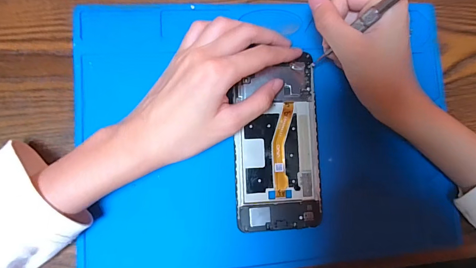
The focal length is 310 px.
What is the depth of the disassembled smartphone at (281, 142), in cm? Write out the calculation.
Edges: (270, 67), (280, 229)
Actual size parallel to the image plane ≈ 13.7 cm
Size in the image = √((280 − 270)² + (229 − 67)²) = 162 px
Depth = focal length × actual size / size in the image = 310 × 13.7 / 162 = 26.2 cm
